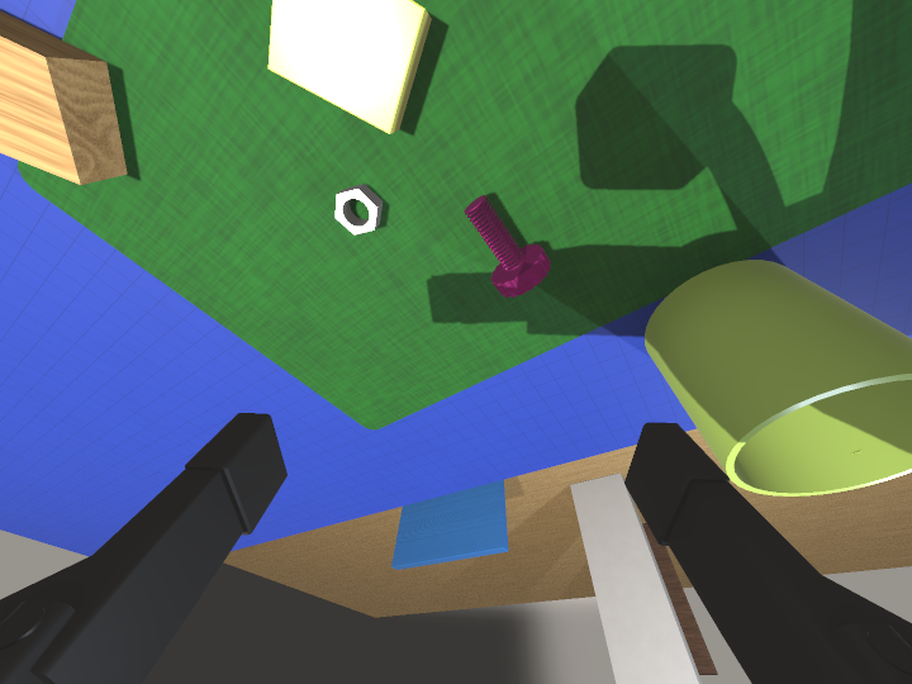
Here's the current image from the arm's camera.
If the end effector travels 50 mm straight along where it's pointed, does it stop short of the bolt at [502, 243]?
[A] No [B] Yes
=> B
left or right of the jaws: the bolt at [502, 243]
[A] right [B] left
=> A
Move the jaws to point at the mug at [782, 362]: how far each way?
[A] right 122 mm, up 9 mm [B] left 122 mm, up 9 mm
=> A
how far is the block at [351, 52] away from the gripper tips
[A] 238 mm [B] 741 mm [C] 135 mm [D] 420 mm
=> C
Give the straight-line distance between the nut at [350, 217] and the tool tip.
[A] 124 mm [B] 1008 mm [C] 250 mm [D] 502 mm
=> A
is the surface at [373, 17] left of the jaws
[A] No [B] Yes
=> B
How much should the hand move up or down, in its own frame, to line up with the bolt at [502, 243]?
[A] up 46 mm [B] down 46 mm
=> A
